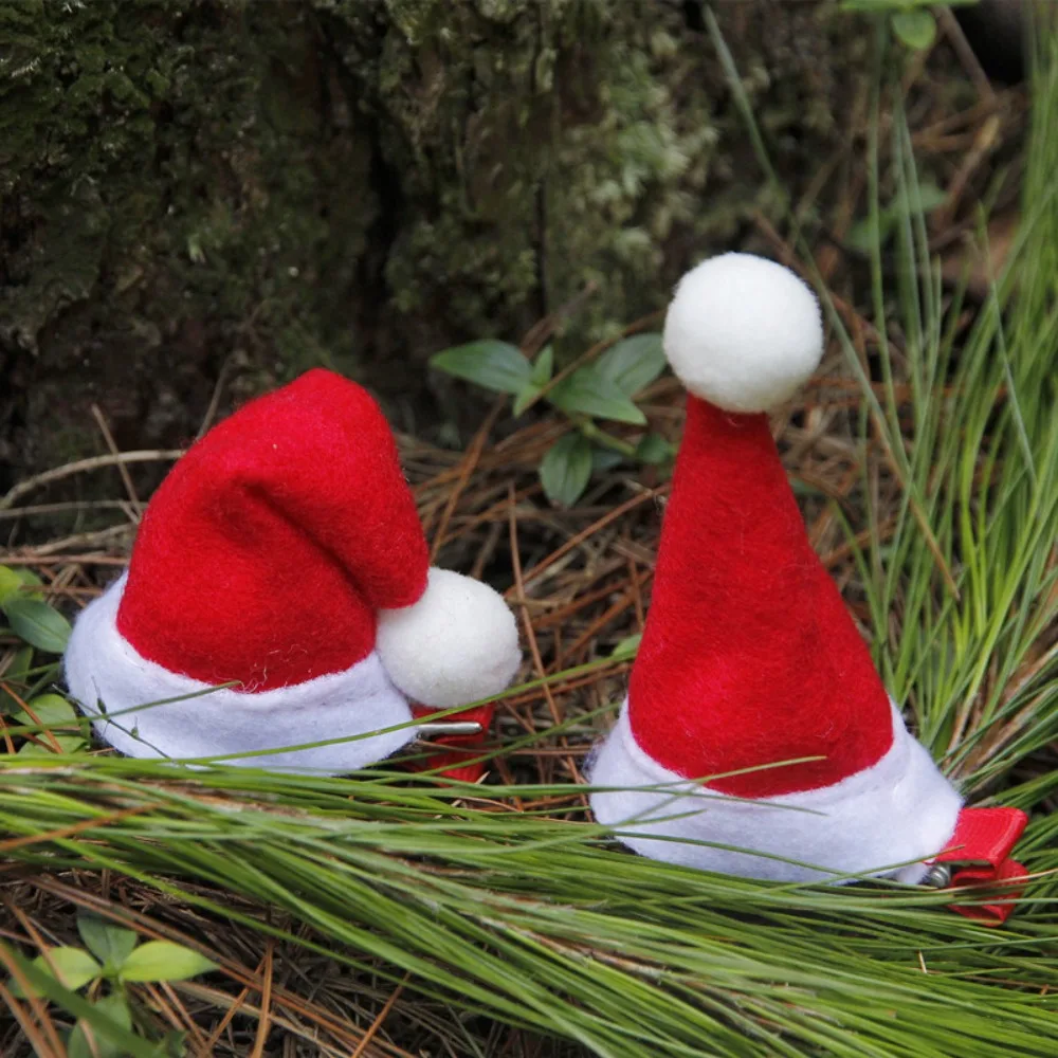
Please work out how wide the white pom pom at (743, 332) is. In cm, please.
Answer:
1.9 centimetres
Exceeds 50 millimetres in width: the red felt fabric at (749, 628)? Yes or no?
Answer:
no
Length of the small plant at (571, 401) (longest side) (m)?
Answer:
0.041 metres
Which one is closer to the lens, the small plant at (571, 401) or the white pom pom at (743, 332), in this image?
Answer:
the white pom pom
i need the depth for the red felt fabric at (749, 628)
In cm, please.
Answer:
23.6 centimetres
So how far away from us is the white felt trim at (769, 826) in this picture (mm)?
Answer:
239 millimetres
